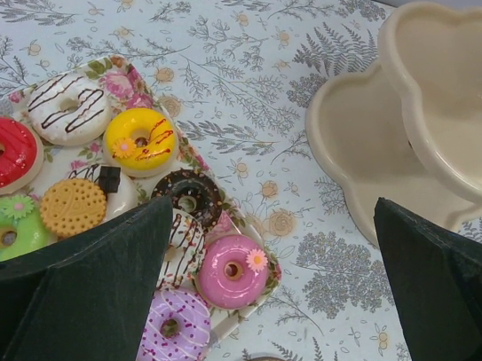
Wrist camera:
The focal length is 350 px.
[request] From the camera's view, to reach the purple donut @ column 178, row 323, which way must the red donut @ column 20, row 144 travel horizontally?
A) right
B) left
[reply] A)
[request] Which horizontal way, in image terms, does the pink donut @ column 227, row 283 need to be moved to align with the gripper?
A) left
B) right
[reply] B)
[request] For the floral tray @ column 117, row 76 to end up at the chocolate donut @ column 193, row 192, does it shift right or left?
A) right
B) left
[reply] A)
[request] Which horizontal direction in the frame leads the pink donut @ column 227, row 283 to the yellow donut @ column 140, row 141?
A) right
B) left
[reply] B)
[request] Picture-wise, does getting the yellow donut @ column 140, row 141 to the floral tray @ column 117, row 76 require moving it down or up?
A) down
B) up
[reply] B)
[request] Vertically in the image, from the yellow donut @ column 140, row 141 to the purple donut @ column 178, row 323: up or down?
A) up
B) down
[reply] B)
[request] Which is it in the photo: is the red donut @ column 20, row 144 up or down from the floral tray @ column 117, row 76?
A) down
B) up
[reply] A)
